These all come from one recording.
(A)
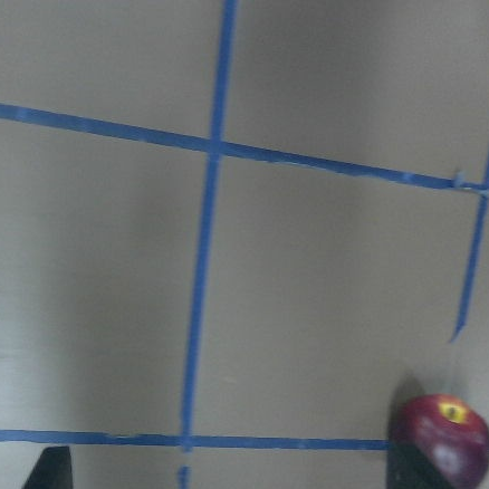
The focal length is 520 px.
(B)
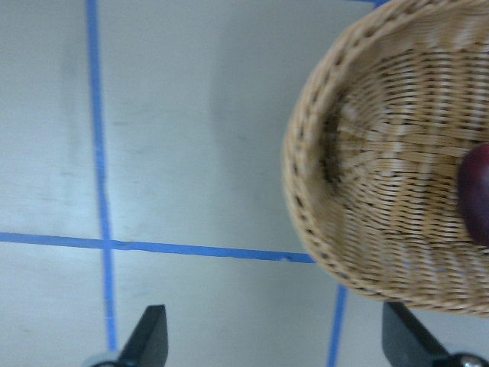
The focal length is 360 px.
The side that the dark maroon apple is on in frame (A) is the right.
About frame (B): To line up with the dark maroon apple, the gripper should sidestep right.
